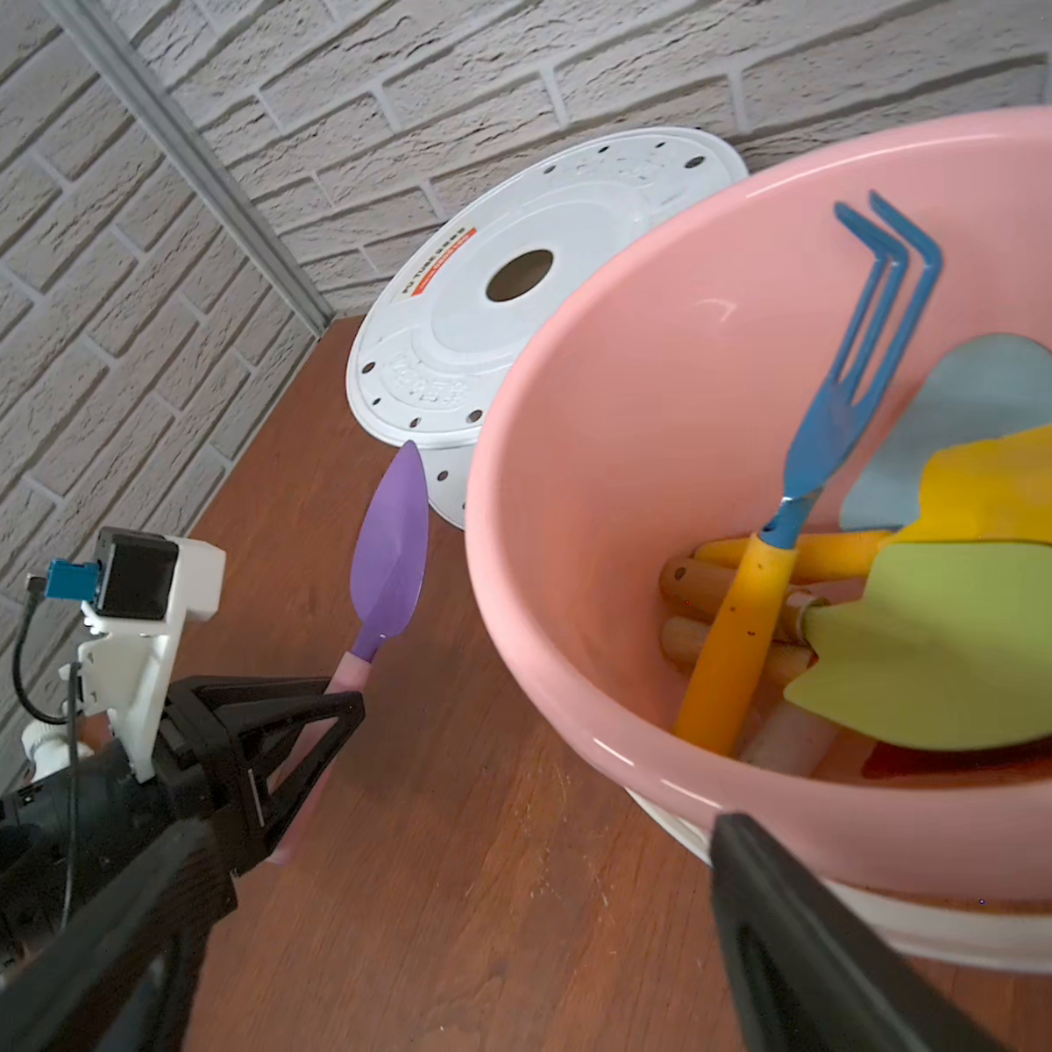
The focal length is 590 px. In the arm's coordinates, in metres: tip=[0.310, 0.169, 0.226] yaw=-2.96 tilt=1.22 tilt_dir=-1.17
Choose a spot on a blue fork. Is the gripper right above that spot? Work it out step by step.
Blue fork: at (835, 422)
Where the gripper would land: (748, 970)
Offset right in the picture ~ 0.094 m
Offset up in the picture ~ 0.140 m
Picture right, in the arm's axes = (cos(yaw), sin(yaw)) = (cos(-2.96), sin(-2.96)) = (-0.984, -0.181)
Picture up, in the arm's axes = (-sin(yaw), cos(yaw)) = (0.181, -0.984)
Move = offset right * picture right + offset up * picture up = 0.094 * (-0.984, -0.181) + 0.140 * (0.181, -0.984) = (-0.067, -0.155) m
Goal = tip + move = (0.310, 0.169) + (-0.067, -0.155) = (0.243, 0.014) m
Length of the move = sqrt((-0.067)**2 + (-0.155)**2) = 0.169 m
Lined up (within 0.02 m)? 0.169 >= 0.02, so no
